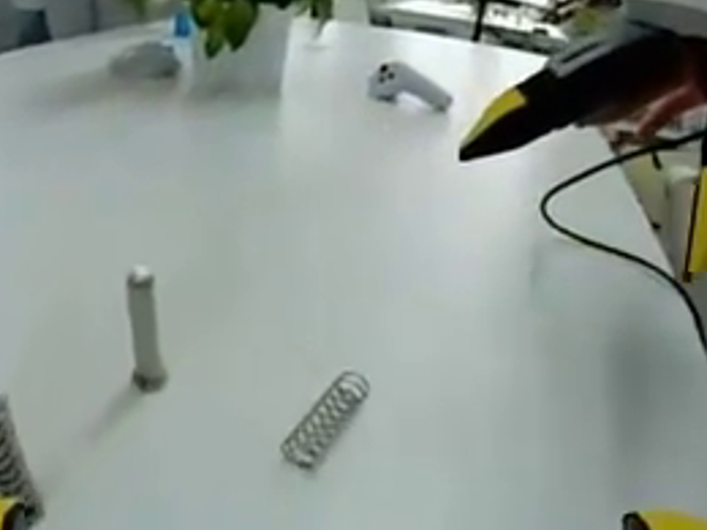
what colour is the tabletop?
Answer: white
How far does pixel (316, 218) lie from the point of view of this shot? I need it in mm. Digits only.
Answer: 428
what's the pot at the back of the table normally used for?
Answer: holding a plant
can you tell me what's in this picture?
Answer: a white table with metal springs, an upright pin, a potted plant and a few other items on it, plus a black and yellow gripper reaching in from the right.
